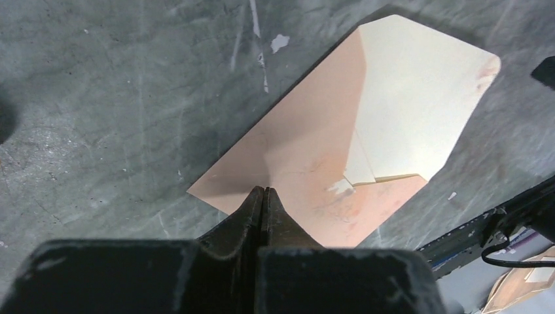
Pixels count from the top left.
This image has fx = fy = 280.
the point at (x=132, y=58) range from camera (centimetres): 10.0
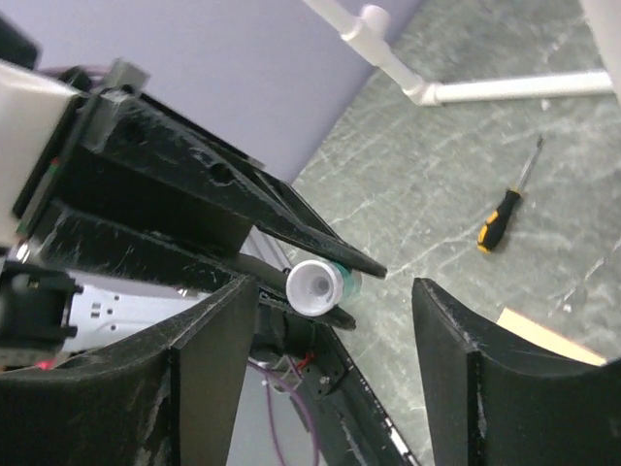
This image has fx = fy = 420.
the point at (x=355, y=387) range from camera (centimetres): 59.3
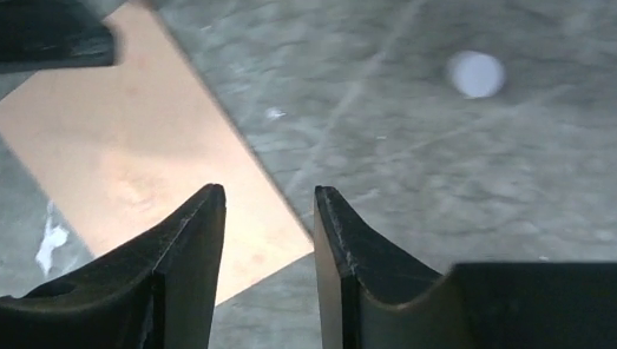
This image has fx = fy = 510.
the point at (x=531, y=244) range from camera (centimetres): 27.7
